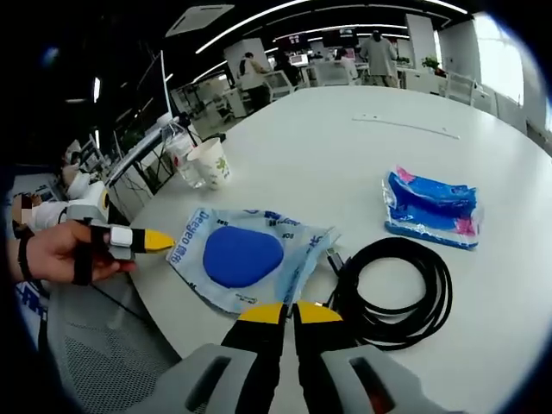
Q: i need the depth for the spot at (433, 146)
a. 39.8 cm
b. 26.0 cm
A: b
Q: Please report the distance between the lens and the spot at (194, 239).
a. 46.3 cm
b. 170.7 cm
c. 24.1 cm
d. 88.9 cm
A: c
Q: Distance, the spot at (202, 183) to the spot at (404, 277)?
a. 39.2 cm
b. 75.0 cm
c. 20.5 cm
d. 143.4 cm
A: a
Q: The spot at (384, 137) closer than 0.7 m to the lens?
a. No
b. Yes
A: b
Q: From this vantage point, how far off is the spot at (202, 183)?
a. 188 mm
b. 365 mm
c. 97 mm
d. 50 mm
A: b
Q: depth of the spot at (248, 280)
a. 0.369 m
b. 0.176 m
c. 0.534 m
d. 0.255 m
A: b
